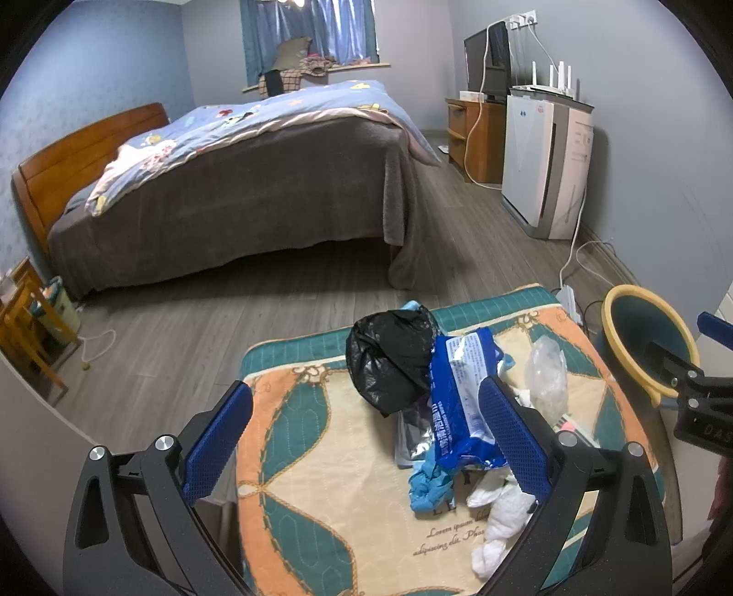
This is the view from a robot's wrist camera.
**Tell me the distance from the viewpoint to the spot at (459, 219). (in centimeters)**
It's 114.0 centimeters away.

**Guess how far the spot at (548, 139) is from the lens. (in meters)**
The camera is 0.714 meters from the spot at (548, 139).

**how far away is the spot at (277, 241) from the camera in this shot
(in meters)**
0.805 meters.

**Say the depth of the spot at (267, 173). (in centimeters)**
Roughly 68.3 centimeters.

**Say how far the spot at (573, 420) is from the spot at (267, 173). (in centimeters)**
roughly 83.9 centimeters

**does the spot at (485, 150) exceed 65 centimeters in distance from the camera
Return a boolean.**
True

